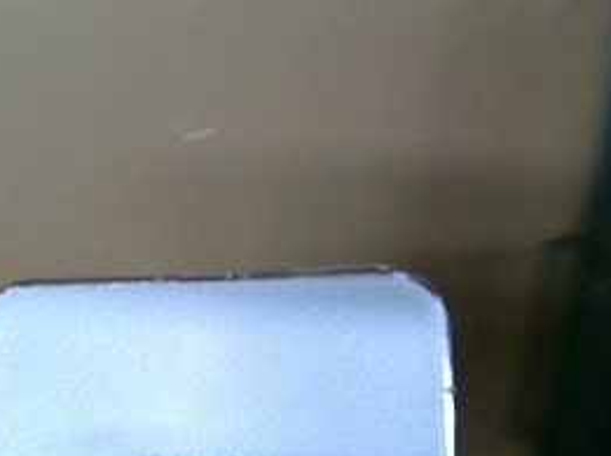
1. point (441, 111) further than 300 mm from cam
Yes
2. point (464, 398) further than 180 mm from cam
Yes
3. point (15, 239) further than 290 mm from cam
Yes
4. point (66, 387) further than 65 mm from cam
Yes
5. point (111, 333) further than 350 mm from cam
No
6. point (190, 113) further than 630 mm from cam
No
